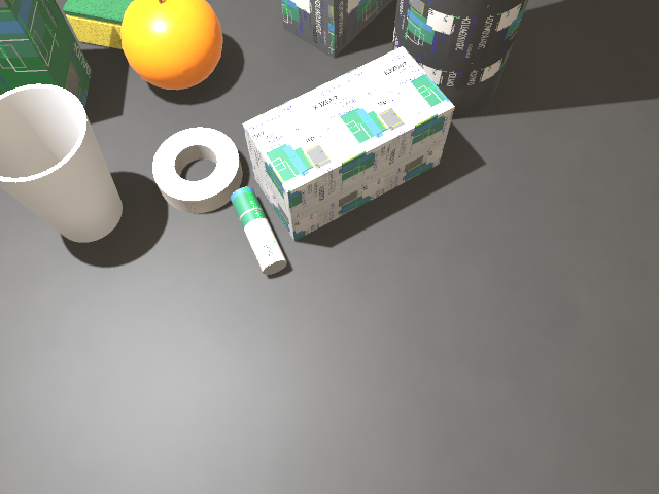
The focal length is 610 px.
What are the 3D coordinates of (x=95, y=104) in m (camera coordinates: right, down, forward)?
(-0.193, -0.118, 0.501)

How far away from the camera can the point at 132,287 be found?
1.415ft

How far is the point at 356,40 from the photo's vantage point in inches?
20.72

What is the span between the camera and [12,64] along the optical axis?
424 mm

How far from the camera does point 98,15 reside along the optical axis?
19.41 inches

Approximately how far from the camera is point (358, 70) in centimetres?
42.2

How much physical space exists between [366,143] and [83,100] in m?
0.252

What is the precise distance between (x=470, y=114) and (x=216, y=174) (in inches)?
8.05

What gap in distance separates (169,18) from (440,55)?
0.197 metres

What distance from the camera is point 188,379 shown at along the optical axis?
0.403m

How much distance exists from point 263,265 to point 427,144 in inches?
5.61

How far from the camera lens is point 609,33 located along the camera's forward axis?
526 millimetres

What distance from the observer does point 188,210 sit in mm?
453

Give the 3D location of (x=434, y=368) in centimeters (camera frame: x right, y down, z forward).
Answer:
(6.8, 8.0, 40.5)

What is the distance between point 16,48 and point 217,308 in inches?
8.80

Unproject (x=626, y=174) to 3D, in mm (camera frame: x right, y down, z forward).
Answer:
(221, -54, 466)

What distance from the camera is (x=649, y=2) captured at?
540mm

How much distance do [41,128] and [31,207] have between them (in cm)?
5.8
